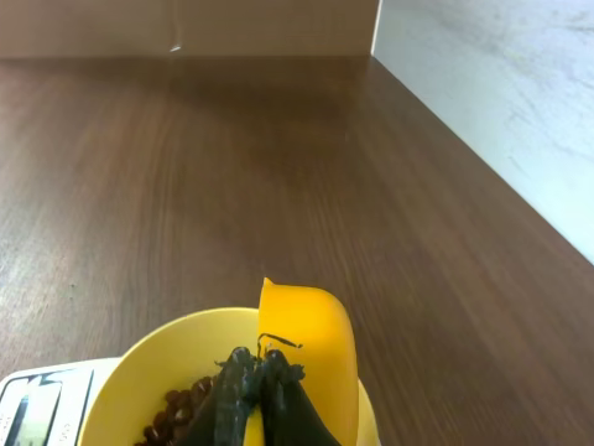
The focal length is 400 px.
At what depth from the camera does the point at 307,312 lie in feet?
0.41

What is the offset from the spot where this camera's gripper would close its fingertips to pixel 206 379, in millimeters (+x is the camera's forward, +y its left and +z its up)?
(120, 41, -50)

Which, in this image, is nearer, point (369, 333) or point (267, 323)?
point (267, 323)

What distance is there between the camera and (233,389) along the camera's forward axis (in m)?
0.07

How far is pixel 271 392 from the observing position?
0.07 metres

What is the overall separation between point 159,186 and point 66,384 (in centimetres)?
25.1

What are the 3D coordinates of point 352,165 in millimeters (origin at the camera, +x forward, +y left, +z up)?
(507, -67, 71)

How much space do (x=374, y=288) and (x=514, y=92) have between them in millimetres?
307

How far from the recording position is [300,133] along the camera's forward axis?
0.57 meters

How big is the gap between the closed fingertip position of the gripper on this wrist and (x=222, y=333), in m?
0.12

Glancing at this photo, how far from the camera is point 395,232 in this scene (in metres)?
0.41

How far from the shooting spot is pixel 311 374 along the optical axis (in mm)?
112

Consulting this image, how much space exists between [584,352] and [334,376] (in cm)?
28.8

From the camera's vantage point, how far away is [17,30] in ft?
2.40

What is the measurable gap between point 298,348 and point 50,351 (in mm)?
238

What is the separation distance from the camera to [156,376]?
0.643ft

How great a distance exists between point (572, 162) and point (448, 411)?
28.7 centimetres

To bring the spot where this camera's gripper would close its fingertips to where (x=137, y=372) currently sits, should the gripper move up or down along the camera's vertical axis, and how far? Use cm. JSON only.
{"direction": "down", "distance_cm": 3.7}

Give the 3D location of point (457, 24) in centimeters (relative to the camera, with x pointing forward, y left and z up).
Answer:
(58.0, -22.3, 27.8)

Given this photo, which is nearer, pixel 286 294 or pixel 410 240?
pixel 286 294

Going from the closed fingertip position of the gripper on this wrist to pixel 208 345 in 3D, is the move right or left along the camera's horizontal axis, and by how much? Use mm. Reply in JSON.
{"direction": "left", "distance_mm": 39}

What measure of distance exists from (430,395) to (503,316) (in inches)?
4.15

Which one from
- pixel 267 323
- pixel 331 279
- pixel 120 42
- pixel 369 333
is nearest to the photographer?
pixel 267 323

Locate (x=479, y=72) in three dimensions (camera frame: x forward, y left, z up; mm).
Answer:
(540, -236, 195)

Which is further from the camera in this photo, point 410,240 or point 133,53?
point 133,53

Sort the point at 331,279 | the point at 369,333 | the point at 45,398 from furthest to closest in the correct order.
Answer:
1. the point at 331,279
2. the point at 369,333
3. the point at 45,398

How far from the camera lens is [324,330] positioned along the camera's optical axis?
12.1 centimetres
